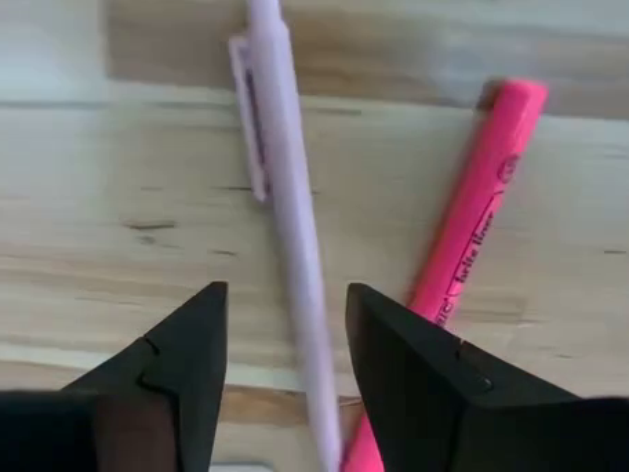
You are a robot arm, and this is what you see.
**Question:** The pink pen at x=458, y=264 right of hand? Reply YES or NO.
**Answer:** YES.

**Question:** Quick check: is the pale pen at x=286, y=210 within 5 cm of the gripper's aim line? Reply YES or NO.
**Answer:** YES.

